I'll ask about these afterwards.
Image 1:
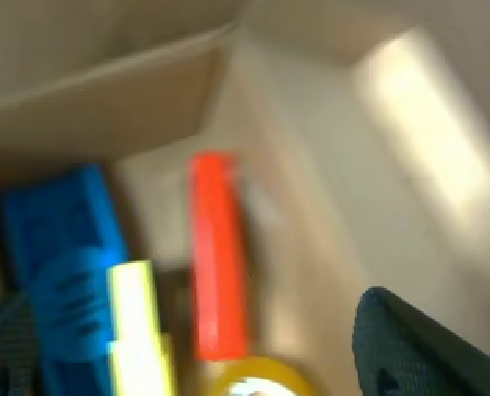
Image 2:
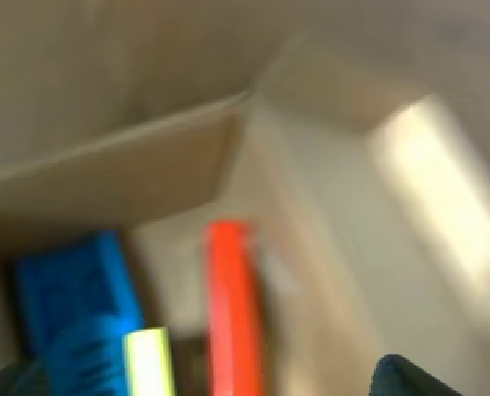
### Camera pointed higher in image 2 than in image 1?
yes

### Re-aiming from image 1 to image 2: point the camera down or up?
up

